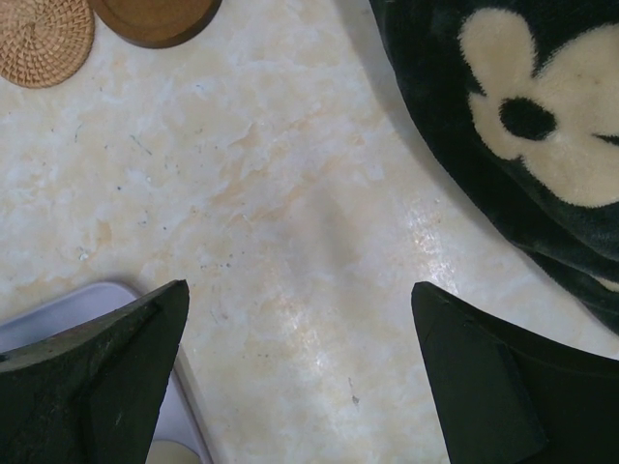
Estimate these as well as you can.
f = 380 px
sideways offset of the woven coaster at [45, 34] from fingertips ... left 8.2 inches
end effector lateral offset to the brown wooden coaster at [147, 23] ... left 4.7 inches
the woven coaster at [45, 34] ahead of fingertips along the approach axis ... 9.4 inches
